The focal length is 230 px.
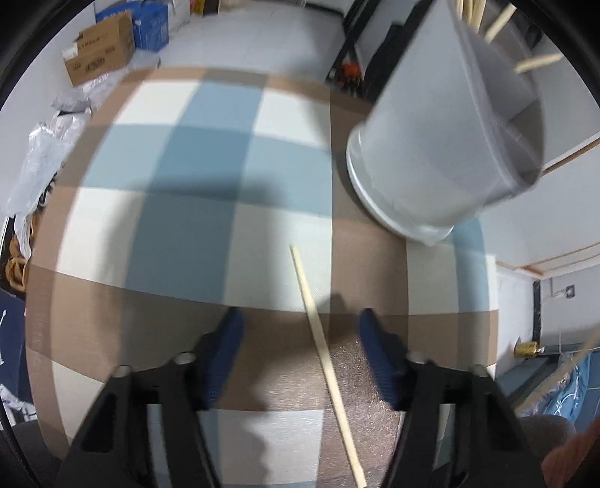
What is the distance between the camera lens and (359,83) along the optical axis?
2.501ft

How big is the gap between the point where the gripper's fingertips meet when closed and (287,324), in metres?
0.009

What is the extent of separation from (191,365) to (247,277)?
0.223 ft

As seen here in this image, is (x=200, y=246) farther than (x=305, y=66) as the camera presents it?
No

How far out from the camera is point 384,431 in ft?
0.414

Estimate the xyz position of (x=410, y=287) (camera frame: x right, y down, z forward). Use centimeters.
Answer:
(8.4, 2.4, 16.0)

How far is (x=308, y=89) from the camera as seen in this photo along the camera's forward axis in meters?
0.187

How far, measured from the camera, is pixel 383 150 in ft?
0.402

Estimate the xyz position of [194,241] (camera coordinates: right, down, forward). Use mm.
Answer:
(-62, -9, 126)

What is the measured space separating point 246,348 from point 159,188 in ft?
0.375

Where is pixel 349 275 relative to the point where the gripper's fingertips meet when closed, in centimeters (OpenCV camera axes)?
(3.3, -2.2, 1.8)

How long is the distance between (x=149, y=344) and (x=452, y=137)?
7.37 inches

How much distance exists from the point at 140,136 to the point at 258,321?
162 millimetres

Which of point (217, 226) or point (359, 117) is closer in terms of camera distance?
point (217, 226)

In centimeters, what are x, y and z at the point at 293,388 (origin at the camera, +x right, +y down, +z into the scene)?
(-0.4, 7.8, 12.0)

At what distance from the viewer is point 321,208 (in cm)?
15.5

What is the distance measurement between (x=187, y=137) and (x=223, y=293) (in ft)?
0.382

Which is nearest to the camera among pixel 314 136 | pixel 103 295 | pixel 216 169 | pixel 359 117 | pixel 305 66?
pixel 103 295

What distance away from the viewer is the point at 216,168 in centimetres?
14.1

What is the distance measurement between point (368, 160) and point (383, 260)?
71 millimetres

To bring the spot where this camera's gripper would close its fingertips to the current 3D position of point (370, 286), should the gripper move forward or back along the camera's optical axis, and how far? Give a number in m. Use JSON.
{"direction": "forward", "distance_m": 0.021}

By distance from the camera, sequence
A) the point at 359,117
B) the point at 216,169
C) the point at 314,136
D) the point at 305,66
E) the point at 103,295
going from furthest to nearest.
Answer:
the point at 305,66
the point at 359,117
the point at 314,136
the point at 216,169
the point at 103,295

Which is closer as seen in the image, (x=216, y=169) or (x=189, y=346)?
(x=189, y=346)

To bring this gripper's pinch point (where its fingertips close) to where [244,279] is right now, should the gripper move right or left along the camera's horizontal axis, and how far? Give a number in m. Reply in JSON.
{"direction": "left", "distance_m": 0.031}

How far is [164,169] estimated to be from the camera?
0.130 meters

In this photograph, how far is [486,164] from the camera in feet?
0.236

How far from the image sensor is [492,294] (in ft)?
0.623
